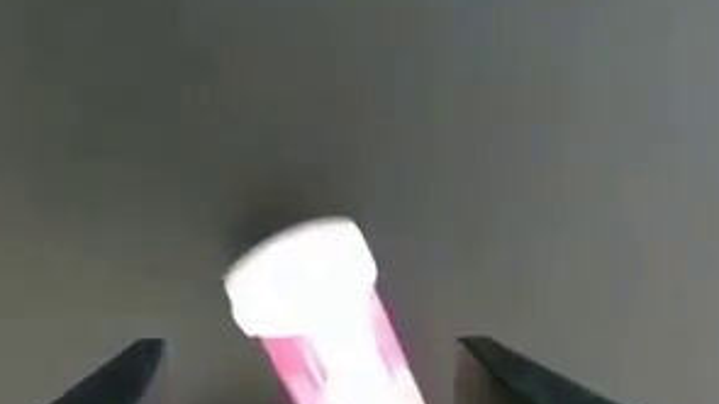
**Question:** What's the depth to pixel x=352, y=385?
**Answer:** It's roughly 14.4 cm from the lens.

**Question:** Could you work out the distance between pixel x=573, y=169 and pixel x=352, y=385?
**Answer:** My estimate is 6.2 cm.

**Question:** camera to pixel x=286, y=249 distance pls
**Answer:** Roughly 14.3 cm.

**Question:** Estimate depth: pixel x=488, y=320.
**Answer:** Roughly 16.8 cm.

